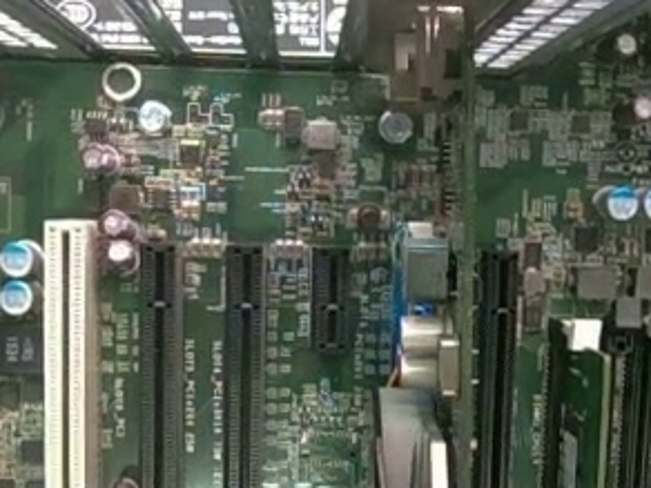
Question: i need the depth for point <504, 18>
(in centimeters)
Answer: 15.0

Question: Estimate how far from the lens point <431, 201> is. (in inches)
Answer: 8.6

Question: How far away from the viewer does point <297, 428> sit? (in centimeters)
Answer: 21.9

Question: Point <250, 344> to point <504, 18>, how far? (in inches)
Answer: 4.1

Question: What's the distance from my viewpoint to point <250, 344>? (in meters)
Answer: 0.216

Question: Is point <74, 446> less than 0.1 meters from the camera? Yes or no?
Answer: No.

